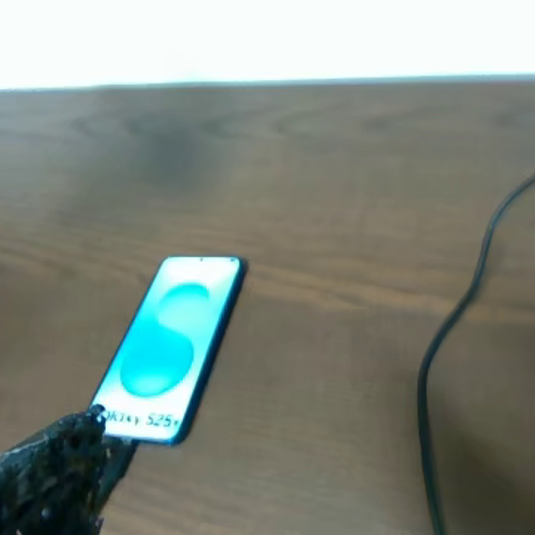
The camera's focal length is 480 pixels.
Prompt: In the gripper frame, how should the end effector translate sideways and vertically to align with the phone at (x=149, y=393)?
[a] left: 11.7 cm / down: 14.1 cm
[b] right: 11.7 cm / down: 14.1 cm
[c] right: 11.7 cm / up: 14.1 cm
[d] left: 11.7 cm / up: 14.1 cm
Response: a

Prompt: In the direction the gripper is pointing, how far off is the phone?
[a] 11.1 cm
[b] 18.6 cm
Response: b

